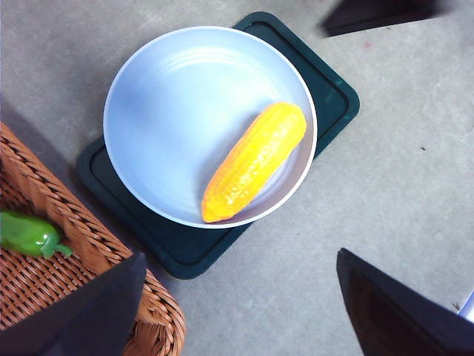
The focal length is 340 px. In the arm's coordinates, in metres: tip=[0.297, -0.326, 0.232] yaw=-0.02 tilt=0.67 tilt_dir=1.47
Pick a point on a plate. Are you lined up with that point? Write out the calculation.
Plate: pixel (171, 112)
Where the gripper would land if lowered vertically: (230, 276)
Gap right in the image: about -0.062 m
Gap up in the image: about 0.162 m
Image right, in the arm's axes = (cos(yaw), sin(yaw)) = (cos(-0.02), sin(-0.02)) = (1.000, -0.020)
Image up, in the arm's axes = (-sin(yaw), cos(yaw)) = (0.020, 1.000)
Move = gap right * image right + gap up * image up = -0.062 * (1.000, -0.020) + 0.162 * (0.020, 1.000) = (-0.059, 0.163) m
New position = tip + move = (0.297, -0.326) + (-0.059, 0.163) = (0.238, -0.163) m
Distance to move = sqrt((-0.059)^2 + 0.163^2) = 0.173 m
Lined up (within 0.02 m)? 0.173 >= 0.02, so no
